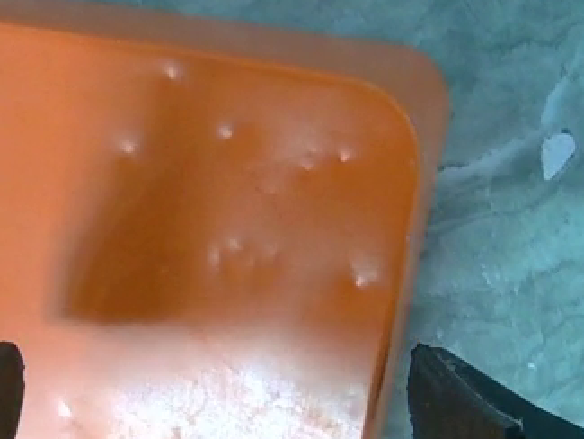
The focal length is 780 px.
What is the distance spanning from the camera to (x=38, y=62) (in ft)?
0.461

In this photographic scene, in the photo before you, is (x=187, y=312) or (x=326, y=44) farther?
(x=326, y=44)

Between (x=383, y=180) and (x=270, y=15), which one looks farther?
(x=270, y=15)

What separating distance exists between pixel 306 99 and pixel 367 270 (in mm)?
31

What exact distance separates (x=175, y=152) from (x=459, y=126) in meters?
0.081

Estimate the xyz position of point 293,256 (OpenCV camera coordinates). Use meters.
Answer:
(0.000, 0.007, 0.138)

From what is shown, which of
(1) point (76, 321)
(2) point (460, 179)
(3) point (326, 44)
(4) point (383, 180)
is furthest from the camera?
(2) point (460, 179)

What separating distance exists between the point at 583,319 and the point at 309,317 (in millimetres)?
89

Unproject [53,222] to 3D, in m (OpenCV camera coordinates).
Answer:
(-0.047, 0.001, 0.149)

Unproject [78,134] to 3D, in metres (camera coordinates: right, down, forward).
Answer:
(-0.040, -0.016, 0.143)

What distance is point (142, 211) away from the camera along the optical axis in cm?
14.4

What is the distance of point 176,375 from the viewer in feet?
0.497

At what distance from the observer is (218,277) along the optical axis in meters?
0.143

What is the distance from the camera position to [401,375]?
0.212 metres

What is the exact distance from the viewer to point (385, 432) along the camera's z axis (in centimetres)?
21.9

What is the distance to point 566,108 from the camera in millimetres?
185

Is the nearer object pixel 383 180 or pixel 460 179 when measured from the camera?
pixel 383 180

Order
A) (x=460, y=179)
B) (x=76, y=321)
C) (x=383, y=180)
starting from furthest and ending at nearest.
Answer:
(x=460, y=179), (x=76, y=321), (x=383, y=180)

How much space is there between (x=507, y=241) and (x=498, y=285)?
0.45 inches

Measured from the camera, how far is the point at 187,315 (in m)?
0.147

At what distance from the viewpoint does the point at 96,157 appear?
14.3 centimetres

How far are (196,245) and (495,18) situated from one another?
0.299ft

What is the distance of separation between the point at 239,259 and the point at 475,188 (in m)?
0.078
